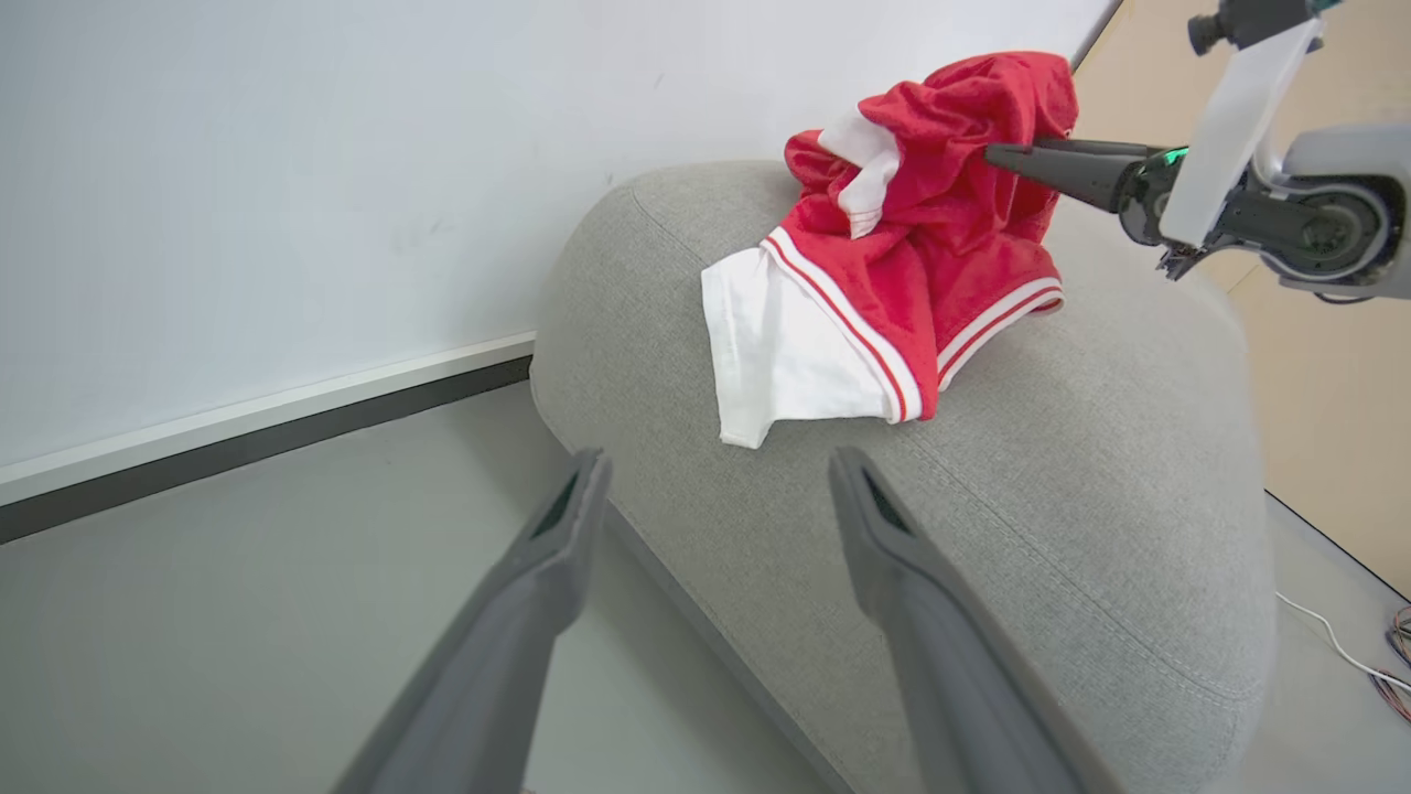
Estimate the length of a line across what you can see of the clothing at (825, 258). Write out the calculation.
Physical size ≈ 23.4 cm
Edge pixels: (701, 279), (1050, 221)
Apparent size = √((1050 - 701)² + (279 - 221)²) = 354 px
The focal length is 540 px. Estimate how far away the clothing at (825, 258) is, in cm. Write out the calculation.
Depth = focal length × physical size / apparent size = 540 × 23.4 / 354 = 35.7 cm
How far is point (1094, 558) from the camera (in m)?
0.276
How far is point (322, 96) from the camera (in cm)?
34.9
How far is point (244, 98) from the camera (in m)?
0.321
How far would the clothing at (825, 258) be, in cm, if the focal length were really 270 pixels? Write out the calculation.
Depth = focal length × physical size / apparent size = 270 × 23.4 / 354 = 17.8 cm
